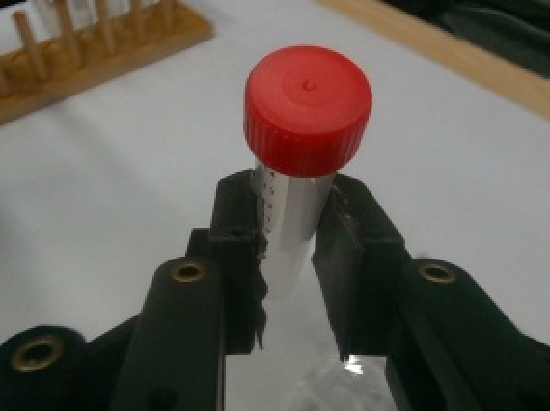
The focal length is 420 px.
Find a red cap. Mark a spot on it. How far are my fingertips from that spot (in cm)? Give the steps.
Where the fingertips would meet: at (279, 209), depth ≈ 11.2 cm
Red cap: at (307, 93), depth ≈ 5.4 cm
Ahead = object depth - fingertip depth = 5.4 - 11.2 = -5.8 cm
Right of the fingertips ≈ -0.1 cm
Down from the fingertips ≈ -1.8 cm
Total distance = sqrt(ahead^2 + right^2 + down^2) = sqrt((-5.8)^2 + (-0.1)^2 + (-1.8)^2) = 6.1 cm
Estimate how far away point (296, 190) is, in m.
0.076
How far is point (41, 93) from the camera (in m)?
0.327
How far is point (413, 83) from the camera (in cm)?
37.7
